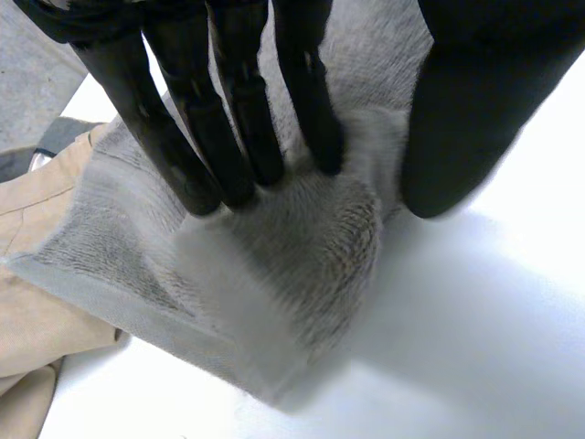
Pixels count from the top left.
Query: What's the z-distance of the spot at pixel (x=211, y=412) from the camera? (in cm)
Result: That's 17.6 cm.
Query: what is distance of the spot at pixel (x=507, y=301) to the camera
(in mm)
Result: The camera is 134 mm from the spot at pixel (x=507, y=301).
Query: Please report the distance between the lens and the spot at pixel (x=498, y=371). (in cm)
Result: The camera is 12.7 cm from the spot at pixel (x=498, y=371).
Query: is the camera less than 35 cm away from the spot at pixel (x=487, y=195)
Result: yep
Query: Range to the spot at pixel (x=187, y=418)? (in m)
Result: That's 0.180 m.
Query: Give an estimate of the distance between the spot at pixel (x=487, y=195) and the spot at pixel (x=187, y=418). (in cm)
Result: Roughly 17.7 cm in a straight line.
